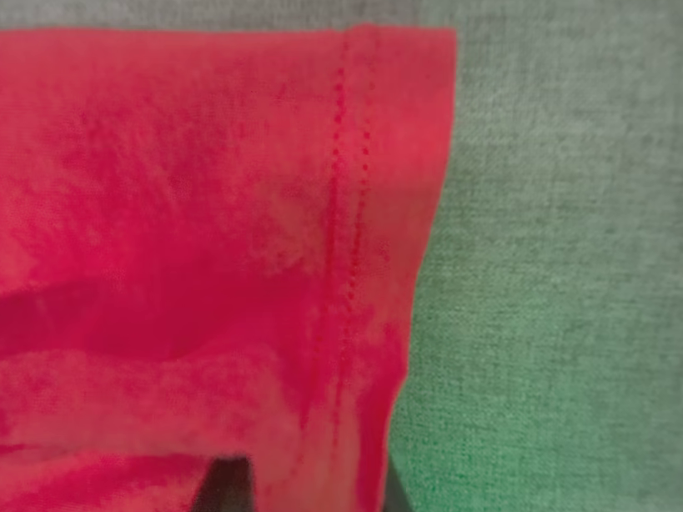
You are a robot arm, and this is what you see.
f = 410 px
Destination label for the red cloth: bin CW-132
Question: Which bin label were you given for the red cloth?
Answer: The red cloth should go to bin CW-132.

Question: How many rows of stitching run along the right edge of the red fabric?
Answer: There are two rows of stitching.

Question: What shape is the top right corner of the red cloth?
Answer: Roughly a right angle

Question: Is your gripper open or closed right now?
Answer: My gripper is open.

Question: Estimate the distance from the camera to the point at (292, 75). Report lengths in millimeters.
Answer: approx. 74 millimeters

